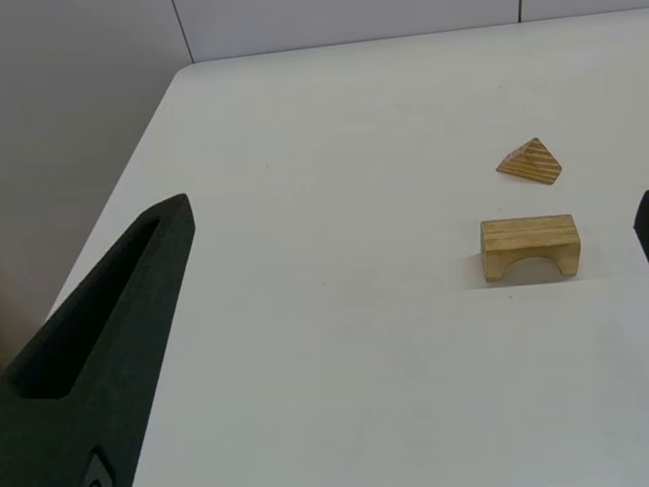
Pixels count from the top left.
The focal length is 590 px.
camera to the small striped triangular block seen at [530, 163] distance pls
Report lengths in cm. The camera is 46.0 centimetres from the small striped triangular block seen at [530, 163].
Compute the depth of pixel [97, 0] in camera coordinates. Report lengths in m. About 0.703 metres from the camera.
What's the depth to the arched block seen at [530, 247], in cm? The arched block seen at [530, 247] sits about 36.2 centimetres away.
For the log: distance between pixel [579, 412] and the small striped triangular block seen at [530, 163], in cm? Straight line: 22.2 centimetres.
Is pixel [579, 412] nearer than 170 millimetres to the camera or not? No.
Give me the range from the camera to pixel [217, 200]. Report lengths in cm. 51.1 centimetres.
